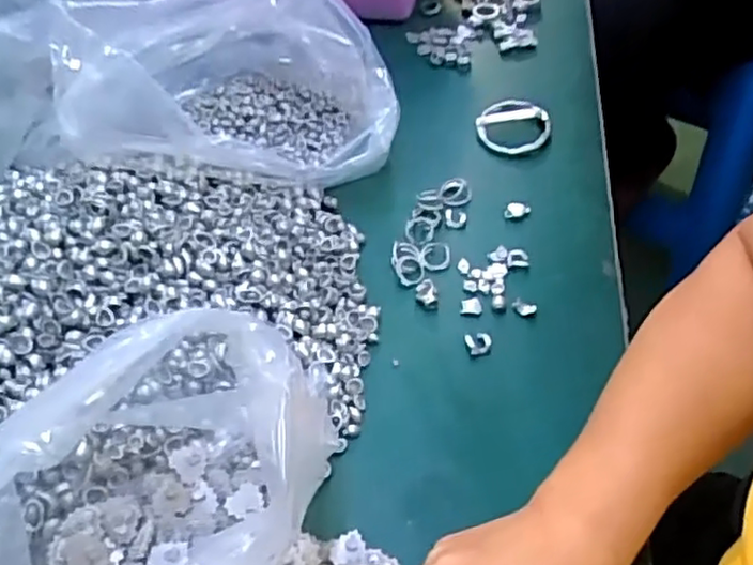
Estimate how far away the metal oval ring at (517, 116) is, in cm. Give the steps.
Edge pixels: (474, 127), (551, 127)
Physical size ≈ 6.2 cm
Size in the image = 551 − 474 = 77 px
Focal length ≈ 730 px
Depth = focal length × physical size / size in the image = 730 × 6.2 / 77 = 58.8 cm
